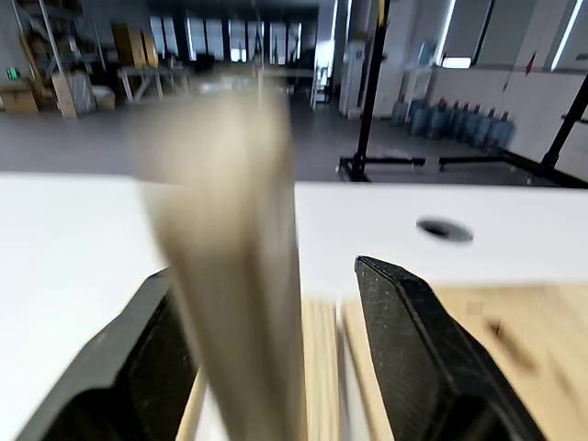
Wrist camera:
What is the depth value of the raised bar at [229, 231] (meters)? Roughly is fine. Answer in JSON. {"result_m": 0.05}
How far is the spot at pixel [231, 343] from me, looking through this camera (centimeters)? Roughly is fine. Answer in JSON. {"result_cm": 5}
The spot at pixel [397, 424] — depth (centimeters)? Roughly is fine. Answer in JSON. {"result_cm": 7}
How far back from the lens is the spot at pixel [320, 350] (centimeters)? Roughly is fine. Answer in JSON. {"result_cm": 16}
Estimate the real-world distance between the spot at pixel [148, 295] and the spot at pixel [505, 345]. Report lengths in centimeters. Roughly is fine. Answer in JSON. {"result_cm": 19}
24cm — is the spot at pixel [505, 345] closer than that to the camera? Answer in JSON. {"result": true}
